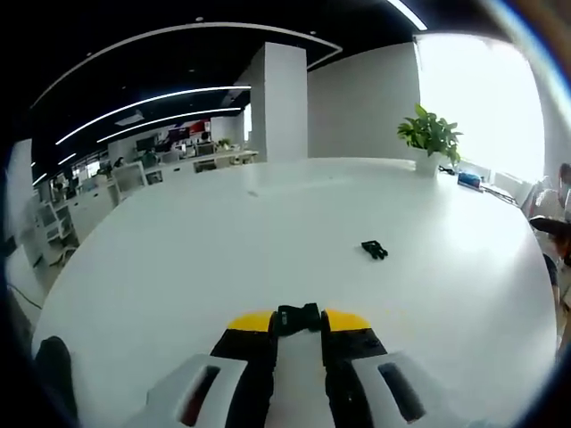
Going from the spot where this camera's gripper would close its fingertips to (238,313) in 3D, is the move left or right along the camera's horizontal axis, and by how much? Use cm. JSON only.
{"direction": "left", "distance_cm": 3.9}

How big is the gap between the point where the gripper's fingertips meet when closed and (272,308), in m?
0.022

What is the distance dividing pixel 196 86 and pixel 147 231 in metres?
4.997

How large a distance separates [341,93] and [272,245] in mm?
3433

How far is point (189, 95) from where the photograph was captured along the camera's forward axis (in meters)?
3.595

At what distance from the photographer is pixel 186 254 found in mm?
199

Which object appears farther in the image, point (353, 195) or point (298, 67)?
point (298, 67)

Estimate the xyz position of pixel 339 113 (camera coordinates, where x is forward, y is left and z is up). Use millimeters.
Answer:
(2845, -797, 1938)

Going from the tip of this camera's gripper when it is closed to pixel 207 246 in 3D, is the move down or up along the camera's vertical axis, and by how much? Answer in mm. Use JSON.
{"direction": "up", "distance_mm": 23}

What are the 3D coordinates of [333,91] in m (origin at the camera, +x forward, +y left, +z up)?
(2.767, -0.713, 2.413)

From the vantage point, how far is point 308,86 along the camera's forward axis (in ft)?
10.699

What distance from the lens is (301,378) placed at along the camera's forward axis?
0.270 feet

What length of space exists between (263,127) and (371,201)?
9.205 feet

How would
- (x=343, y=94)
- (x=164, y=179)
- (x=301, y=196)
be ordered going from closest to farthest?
(x=301, y=196) → (x=164, y=179) → (x=343, y=94)

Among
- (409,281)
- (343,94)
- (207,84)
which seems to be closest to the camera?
(409,281)

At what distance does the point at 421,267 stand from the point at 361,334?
0.137m

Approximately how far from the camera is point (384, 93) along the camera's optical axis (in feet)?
6.438

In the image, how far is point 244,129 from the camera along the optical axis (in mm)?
4953

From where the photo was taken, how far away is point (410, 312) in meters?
0.117

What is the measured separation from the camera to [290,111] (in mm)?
2669

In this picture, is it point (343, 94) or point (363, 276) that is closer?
point (363, 276)

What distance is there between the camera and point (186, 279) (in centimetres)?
15.9

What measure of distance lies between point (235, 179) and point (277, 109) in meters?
2.597

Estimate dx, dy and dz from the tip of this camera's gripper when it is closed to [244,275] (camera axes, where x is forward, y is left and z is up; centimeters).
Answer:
(4.5, 4.4, 0.3)

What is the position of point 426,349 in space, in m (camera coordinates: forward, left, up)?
(0.084, -0.092, -0.086)

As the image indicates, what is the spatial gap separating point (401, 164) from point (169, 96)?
5.185 m

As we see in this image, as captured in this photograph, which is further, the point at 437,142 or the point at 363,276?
the point at 437,142
